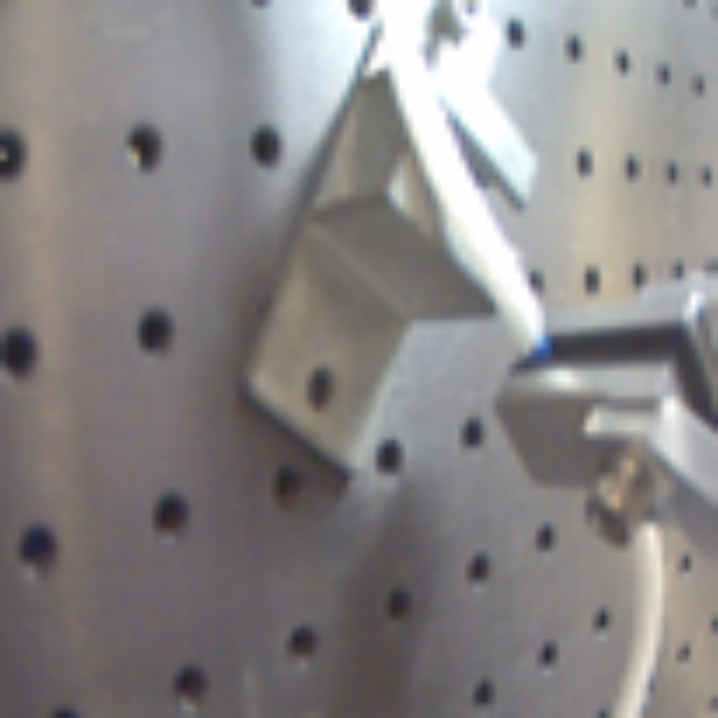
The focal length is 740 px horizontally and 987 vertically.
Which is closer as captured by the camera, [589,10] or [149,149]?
[149,149]

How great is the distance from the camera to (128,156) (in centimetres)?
12.4

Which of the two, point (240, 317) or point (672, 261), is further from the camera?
point (672, 261)

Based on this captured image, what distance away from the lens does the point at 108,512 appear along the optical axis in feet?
0.39

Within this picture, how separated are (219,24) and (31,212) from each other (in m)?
0.04

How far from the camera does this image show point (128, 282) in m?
0.12

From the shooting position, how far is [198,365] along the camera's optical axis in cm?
12.9

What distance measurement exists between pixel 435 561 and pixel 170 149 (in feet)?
0.29

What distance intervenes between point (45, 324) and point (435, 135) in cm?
6.8

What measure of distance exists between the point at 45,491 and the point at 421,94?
79 millimetres

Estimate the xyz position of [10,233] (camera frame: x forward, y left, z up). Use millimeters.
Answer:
(109, 56, 16)

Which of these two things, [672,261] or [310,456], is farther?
[672,261]

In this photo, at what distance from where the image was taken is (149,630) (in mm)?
123

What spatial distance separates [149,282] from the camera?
0.12 m

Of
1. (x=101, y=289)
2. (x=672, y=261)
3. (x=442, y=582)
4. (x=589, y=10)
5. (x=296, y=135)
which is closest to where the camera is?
(x=101, y=289)

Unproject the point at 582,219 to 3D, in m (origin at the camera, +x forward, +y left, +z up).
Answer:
(0.193, -0.061, 0.029)

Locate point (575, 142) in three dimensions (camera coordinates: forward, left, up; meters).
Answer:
(0.192, -0.059, 0.045)

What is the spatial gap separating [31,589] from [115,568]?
1.5 centimetres

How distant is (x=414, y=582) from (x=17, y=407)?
0.09 m

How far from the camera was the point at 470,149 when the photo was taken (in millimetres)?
133

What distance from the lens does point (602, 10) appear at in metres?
0.20

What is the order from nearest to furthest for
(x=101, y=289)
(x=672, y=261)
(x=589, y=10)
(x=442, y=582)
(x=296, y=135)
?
(x=101, y=289) → (x=296, y=135) → (x=442, y=582) → (x=589, y=10) → (x=672, y=261)

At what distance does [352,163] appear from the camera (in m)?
0.14
